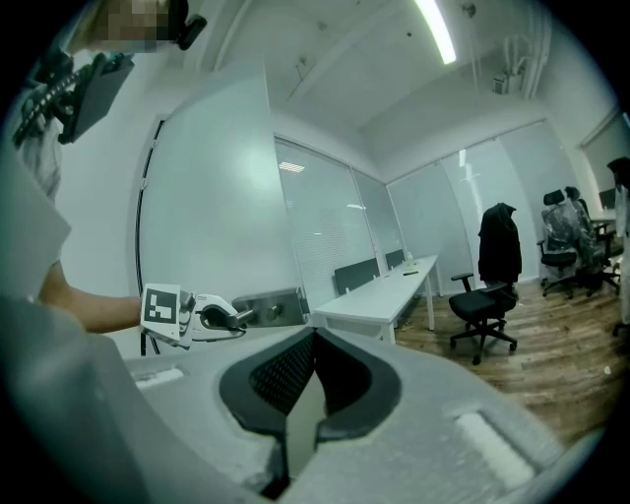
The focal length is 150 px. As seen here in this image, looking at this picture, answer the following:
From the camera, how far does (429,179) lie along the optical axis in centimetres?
201.8

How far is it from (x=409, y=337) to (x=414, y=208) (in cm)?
206.0

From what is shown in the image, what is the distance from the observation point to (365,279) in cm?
147.7

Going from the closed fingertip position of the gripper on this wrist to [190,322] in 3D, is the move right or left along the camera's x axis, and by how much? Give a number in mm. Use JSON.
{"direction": "left", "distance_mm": 209}

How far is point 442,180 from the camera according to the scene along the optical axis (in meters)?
1.87

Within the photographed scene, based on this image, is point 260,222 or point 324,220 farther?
point 324,220

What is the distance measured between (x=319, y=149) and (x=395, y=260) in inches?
71.22

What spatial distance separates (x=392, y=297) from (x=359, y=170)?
1.88m

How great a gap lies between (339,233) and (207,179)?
45.49 inches

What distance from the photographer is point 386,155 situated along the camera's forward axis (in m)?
2.42

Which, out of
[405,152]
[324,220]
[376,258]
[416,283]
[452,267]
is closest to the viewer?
[416,283]

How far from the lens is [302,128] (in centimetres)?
142.5

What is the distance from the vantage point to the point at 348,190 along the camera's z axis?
171.2 cm

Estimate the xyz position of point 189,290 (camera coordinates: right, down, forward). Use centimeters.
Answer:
(-66.1, 19.9, 61.1)

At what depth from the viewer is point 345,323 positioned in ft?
3.83

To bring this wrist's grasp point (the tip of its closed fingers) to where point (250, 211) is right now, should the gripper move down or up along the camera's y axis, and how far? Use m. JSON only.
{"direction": "up", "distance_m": 0.324}

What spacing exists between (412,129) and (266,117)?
8.322 feet

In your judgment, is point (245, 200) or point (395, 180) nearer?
point (245, 200)

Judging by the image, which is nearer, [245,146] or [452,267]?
[245,146]

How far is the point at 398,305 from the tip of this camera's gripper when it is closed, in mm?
802

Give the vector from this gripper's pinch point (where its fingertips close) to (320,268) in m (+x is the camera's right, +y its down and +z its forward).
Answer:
(0.025, 0.076, 1.084)

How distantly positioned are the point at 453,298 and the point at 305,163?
192.1 cm

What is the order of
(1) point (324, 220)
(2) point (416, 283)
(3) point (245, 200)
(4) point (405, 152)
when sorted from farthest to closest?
(4) point (405, 152) → (1) point (324, 220) → (2) point (416, 283) → (3) point (245, 200)

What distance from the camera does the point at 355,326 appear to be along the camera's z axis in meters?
1.25

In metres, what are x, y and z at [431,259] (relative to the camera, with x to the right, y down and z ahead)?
(1.618, 0.101, 1.823)

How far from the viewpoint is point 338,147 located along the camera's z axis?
1.79 m

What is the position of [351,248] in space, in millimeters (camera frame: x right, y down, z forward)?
(346, -38, 1504)
